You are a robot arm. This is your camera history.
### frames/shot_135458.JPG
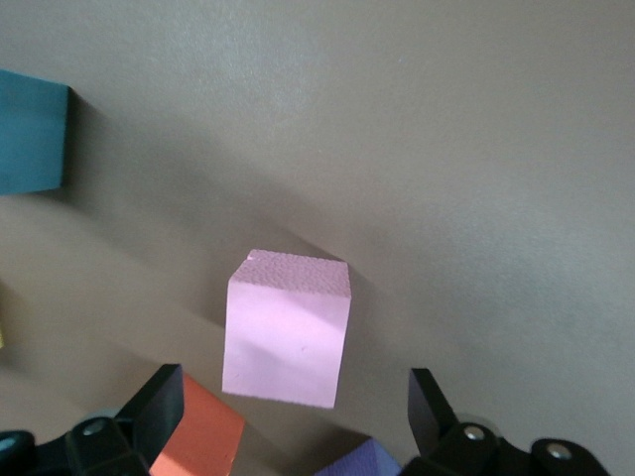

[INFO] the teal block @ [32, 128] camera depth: 20.0 cm
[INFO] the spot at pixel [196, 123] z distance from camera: 22.1 cm
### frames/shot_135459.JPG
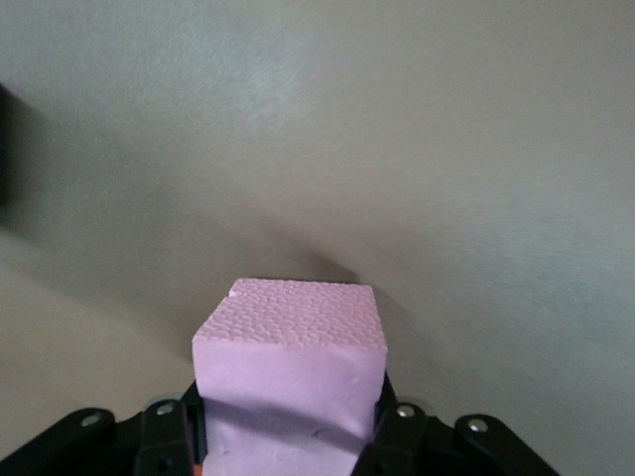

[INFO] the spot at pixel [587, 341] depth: 18.2 cm
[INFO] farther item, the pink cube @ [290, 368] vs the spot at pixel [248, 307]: the spot at pixel [248, 307]
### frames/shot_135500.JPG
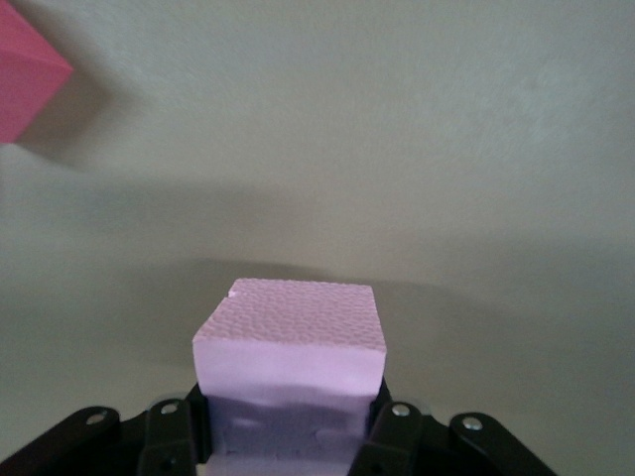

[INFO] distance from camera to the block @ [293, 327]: 13.4 cm
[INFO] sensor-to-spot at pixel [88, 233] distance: 23.3 cm
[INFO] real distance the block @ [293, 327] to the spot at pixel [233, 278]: 11.0 cm
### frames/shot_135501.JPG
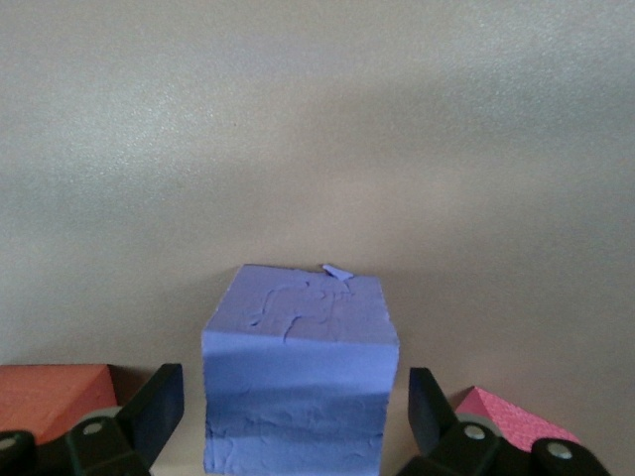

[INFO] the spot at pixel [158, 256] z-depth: 17.6 cm
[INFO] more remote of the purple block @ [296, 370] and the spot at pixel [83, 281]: the spot at pixel [83, 281]
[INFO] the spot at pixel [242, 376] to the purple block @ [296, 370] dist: 1.7 cm
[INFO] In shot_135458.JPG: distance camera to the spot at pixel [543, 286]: 24.3 cm
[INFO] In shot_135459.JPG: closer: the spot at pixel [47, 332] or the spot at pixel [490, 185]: the spot at pixel [490, 185]
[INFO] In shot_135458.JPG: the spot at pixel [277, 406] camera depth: 26.9 cm
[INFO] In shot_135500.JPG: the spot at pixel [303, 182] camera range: 22.0 cm
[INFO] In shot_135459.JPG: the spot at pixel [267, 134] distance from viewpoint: 17.0 cm
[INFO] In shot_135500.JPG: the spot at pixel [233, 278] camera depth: 23.5 cm
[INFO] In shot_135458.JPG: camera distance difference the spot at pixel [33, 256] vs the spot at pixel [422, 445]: 11.4 cm
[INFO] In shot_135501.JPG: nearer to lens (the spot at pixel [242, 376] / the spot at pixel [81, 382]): the spot at pixel [242, 376]
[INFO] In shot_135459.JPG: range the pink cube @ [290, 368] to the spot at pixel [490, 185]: 11.7 cm
